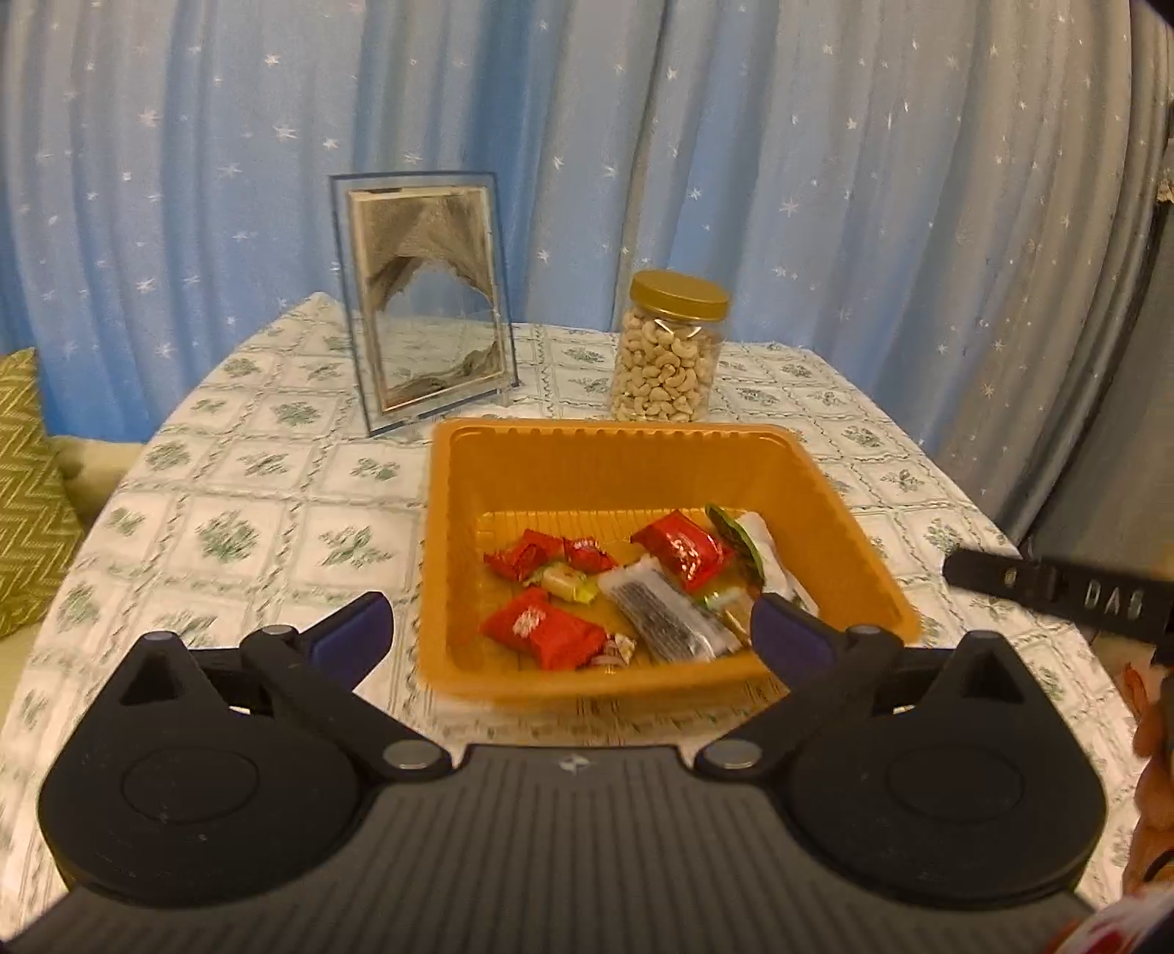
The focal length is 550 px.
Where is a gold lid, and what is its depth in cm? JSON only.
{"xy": [666, 293], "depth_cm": 45.9}
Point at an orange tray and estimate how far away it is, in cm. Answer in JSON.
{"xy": [569, 478], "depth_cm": 39.7}
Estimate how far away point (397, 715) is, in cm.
25.7
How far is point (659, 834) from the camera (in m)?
0.047
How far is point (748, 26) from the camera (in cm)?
57.0
